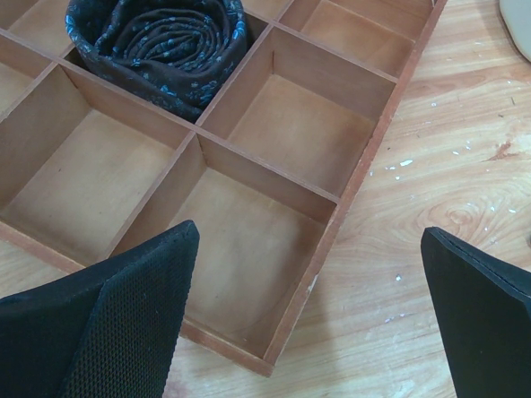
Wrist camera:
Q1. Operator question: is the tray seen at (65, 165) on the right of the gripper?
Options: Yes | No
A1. No

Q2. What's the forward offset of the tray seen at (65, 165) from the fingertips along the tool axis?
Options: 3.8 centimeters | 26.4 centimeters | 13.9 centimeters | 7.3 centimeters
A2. 7.3 centimeters

